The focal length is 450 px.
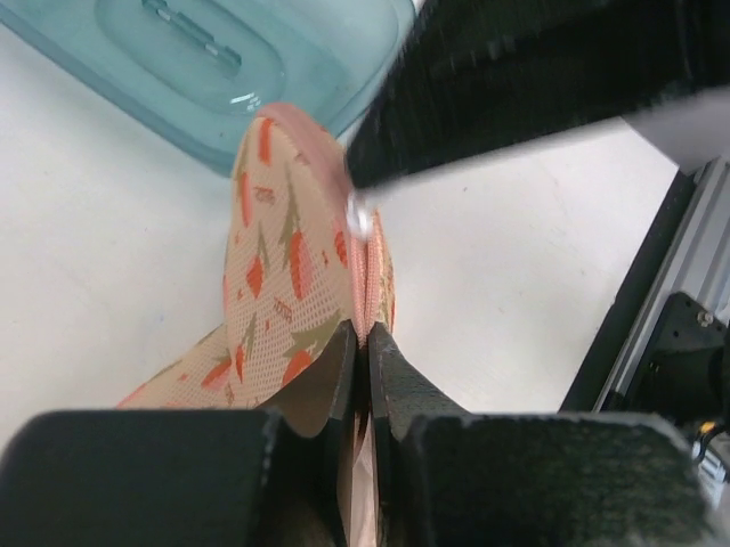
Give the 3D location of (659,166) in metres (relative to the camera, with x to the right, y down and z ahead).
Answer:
(0.330, -0.129, 0.500)

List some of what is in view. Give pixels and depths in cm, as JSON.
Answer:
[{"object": "bag", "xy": [285, 285], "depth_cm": 17.7}]

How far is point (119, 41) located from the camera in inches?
15.19

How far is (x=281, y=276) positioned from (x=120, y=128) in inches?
10.83

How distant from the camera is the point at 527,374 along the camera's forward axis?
15.19 inches

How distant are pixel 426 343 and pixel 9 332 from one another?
300 mm

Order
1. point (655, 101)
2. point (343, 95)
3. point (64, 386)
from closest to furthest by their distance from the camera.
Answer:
1. point (655, 101)
2. point (64, 386)
3. point (343, 95)

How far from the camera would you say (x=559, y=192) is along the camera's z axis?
45.5 cm

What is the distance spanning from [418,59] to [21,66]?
404mm

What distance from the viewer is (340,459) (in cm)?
7.2

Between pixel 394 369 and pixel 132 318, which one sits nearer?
pixel 394 369

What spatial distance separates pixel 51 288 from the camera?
12.35 inches

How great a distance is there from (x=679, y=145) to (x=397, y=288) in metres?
0.411

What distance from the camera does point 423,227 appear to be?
1.325ft

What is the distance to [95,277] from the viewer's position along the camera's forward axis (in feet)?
1.061

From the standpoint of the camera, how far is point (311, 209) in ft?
0.496

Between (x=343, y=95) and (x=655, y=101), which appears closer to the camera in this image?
(x=655, y=101)

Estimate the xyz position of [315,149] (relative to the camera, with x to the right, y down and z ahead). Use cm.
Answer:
(-1.8, -4.6, 15.6)
